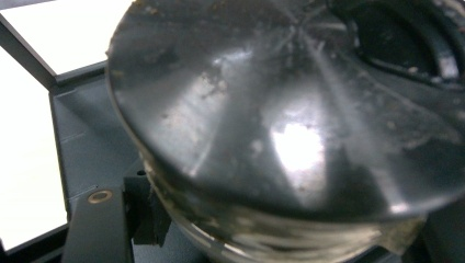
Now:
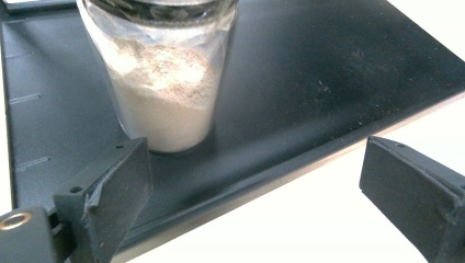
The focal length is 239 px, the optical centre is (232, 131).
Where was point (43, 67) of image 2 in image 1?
[96, 147]
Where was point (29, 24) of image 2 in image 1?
[77, 94]
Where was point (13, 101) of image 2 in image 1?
[72, 195]
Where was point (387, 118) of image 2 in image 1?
out of view
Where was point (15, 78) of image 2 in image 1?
[71, 165]
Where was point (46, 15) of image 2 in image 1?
[93, 81]
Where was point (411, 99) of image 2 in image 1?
out of view
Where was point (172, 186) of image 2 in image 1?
out of view
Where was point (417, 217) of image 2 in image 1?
on the gripper
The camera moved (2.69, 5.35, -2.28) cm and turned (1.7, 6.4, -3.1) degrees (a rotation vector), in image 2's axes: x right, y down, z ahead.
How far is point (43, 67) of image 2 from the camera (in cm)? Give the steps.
In image 1: (96, 147)
Lens distortion: small
Without the rotation = (96, 147) rotated by (-1.7, -6.4, 3.1) degrees = (57, 147)
Shift in y = 147 - 67 = 80 px
Pixels from centre = 147 - 131 = 16 px
Depth = (focal length · move down - pixels from centre · move ahead) / shift = (239 · 5.35 - 16 · (-2.28)) / 80 = (1278.65 - (-36.48)) / 80 = 1315.13 / 80 = 16.4 cm
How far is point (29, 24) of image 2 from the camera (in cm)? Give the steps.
In image 1: (77, 94)
Lens distortion: small
Without the rotation = (77, 94) rotated by (-1.7, -6.4, 3.1) degrees = (39, 89)
Shift in y = 89 - 24 = 65 px
Pixels from centre = 89 - 131 = -42 px
Depth = (focal length · move down - pixels from centre · move ahead) / shift = (239 · 5.35 - (-42) · (-2.28)) / 65 = (1278.65 - 95.76) / 65 = 1182.89 / 65 = 18.2 cm
